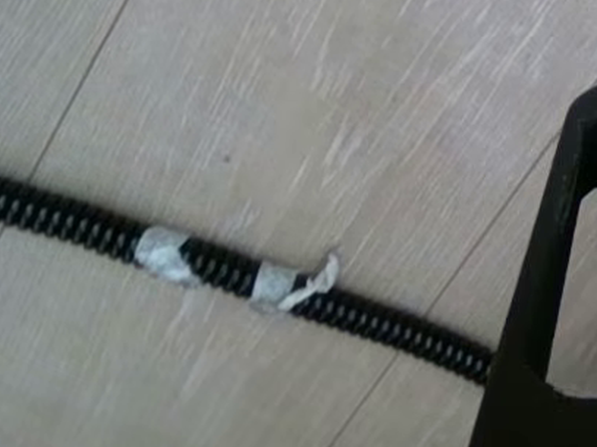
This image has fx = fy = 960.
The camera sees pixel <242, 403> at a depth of 562 millimetres.
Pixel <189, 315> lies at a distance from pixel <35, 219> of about 91 millimetres.
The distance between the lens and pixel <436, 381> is 540 millimetres.
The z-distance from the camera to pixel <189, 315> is 540 millimetres.
